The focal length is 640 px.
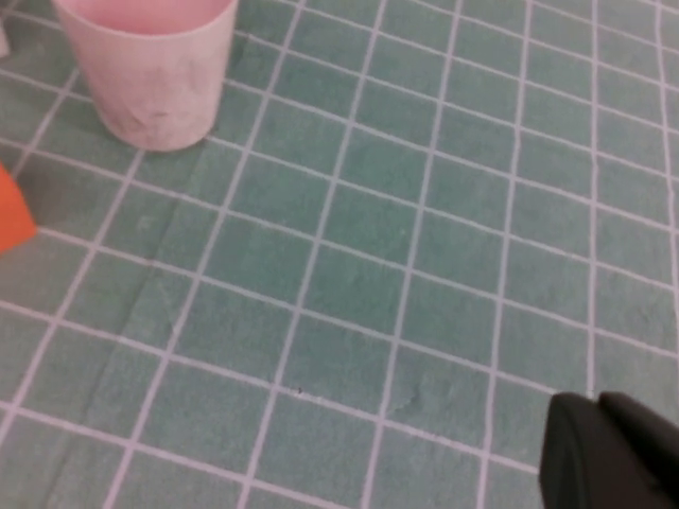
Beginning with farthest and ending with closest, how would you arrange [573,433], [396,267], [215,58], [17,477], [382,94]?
[382,94] → [396,267] → [215,58] → [17,477] → [573,433]

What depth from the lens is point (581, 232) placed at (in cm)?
36.4

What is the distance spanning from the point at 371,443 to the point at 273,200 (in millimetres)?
131

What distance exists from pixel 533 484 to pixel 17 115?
0.304 m

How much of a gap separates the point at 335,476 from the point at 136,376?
0.309 feet

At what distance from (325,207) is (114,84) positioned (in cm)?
11.8

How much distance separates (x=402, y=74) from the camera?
1.299 feet

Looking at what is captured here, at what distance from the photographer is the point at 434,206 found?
352 mm

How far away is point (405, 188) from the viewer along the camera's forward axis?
1.160ft

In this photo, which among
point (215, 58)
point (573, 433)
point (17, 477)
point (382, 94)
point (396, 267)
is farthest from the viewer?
point (382, 94)

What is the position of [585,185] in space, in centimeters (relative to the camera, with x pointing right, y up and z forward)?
(15.0, 4.6, 38.3)

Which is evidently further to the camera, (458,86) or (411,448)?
(458,86)

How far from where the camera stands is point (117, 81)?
0.273 meters

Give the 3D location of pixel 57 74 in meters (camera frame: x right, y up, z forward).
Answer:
(-0.145, 0.100, 0.342)

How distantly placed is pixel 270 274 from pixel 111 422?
9.7 cm

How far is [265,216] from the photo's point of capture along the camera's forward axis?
325 mm

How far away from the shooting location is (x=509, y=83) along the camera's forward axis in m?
0.412

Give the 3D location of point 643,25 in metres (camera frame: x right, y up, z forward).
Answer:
(0.227, 0.174, 0.471)

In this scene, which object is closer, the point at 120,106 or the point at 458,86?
the point at 120,106

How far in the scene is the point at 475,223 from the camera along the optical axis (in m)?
0.352

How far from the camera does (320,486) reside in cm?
26.8

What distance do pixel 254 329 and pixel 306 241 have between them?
5.5cm

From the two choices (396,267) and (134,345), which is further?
(396,267)
